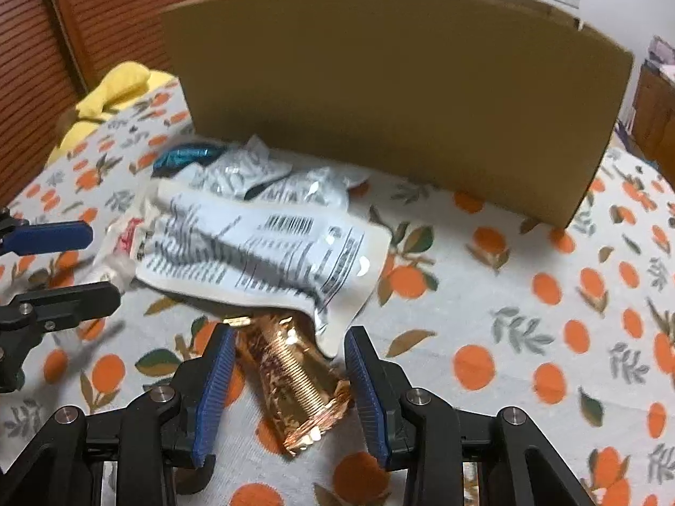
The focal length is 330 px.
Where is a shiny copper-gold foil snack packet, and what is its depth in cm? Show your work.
Location: (304, 393)
Opposite edges: (261, 387), (324, 358)
Size in pixels = √((324 − 261)² + (387 − 358)²) = 69 px
True size ≈ 2.6 cm
Depth = focal length × true size ÷ size in pixels = 330 × 2.6 ÷ 69 = 12.4 cm
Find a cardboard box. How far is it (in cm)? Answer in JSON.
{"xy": [480, 91], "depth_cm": 13.3}
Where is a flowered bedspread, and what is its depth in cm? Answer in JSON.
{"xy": [451, 316], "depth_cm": 13.8}
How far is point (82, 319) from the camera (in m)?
0.129
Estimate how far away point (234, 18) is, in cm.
16.9
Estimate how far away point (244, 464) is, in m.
0.108
